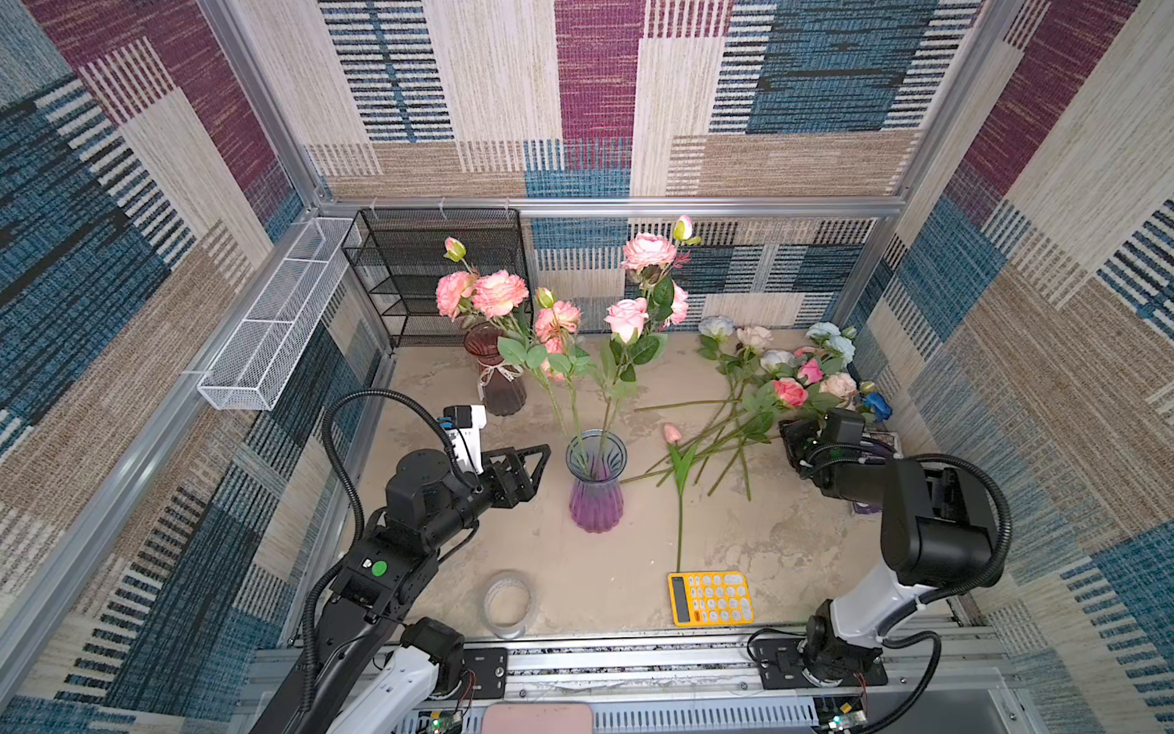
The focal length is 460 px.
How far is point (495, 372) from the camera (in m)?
0.953
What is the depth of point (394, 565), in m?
0.482
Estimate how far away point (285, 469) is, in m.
0.849
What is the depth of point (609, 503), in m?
0.937
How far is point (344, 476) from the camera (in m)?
0.550
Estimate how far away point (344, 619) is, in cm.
45.6
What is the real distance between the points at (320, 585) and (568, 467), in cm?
36.6
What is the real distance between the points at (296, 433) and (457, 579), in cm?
41.4
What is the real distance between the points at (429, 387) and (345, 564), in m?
0.695
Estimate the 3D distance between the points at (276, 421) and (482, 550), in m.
0.437
